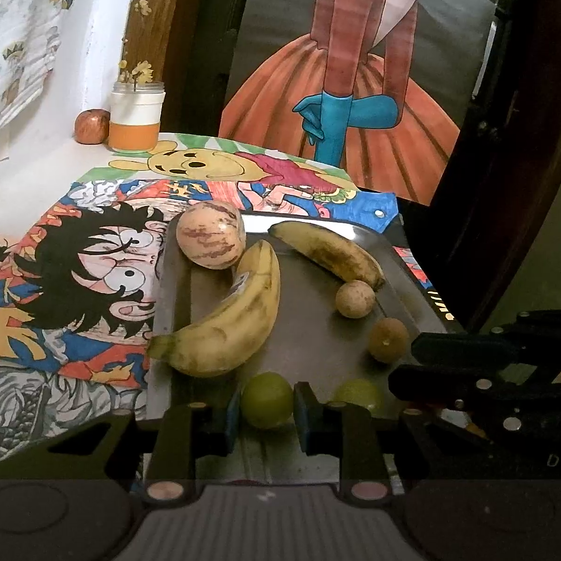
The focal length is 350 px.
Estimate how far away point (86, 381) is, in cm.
16.1
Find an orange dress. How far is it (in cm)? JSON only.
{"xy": [403, 159], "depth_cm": 80.8}
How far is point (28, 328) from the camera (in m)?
0.174
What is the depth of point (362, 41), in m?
0.615
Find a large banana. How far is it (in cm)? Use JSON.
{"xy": [223, 339], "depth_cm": 16.6}
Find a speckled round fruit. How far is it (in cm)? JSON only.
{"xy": [268, 394], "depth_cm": 15.0}
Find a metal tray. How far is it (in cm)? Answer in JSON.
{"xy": [314, 345], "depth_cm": 22.1}
